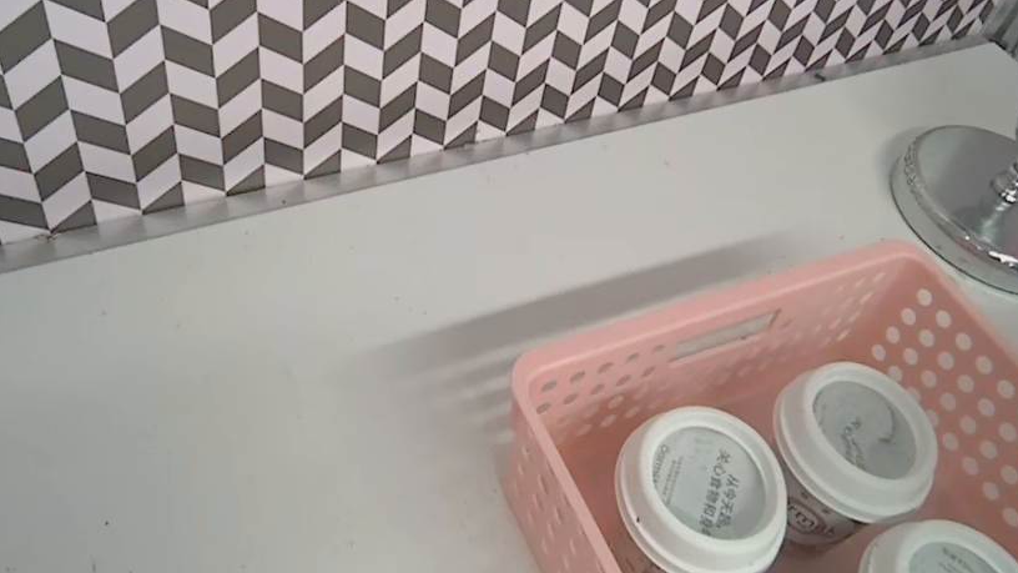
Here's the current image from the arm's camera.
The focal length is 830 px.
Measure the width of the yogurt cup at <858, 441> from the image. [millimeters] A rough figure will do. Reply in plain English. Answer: To fit around the yogurt cup at <858, 441>, the fingers should spread 75 mm.
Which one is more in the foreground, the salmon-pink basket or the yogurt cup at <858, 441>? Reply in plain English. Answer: Comparing how far the salmon-pink basket and the yogurt cup at <858, 441> are from the camera, the nearer is the yogurt cup.
